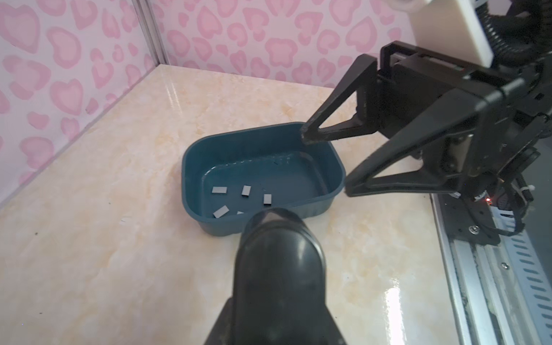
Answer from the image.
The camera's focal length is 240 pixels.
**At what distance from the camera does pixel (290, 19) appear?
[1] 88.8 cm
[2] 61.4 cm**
[2] 61.4 cm

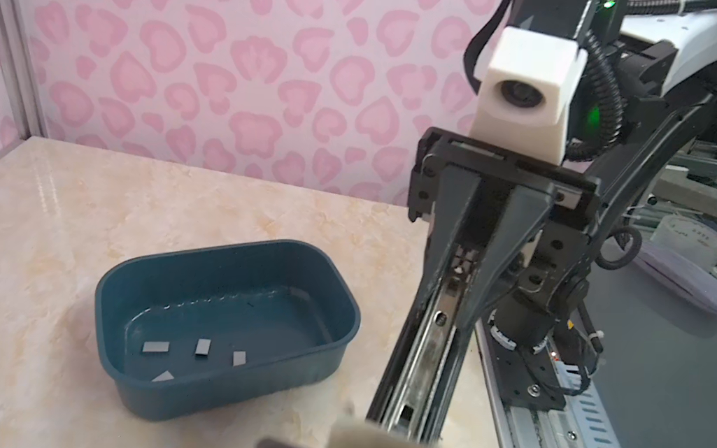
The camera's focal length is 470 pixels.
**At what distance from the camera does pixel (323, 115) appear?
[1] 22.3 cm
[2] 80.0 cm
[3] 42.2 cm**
[2] 80.0 cm

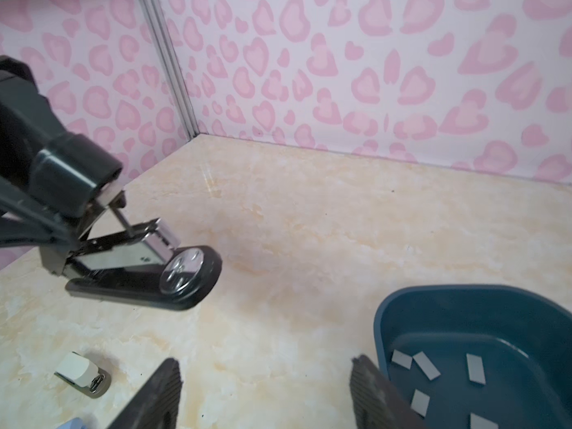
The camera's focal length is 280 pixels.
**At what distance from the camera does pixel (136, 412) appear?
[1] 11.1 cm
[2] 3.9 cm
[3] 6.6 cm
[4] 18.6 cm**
[3] 6.6 cm

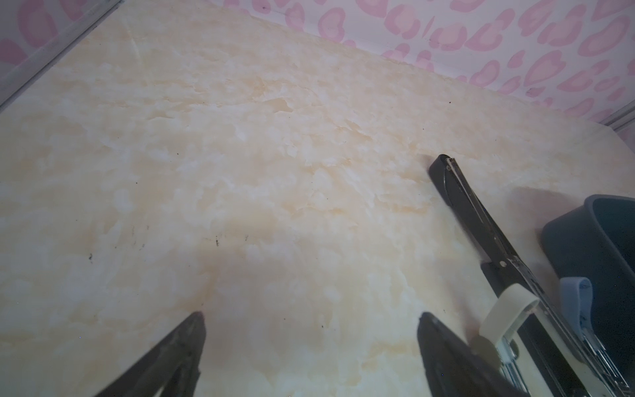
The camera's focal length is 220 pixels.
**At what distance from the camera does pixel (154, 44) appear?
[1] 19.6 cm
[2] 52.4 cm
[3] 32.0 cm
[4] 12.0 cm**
[3] 32.0 cm

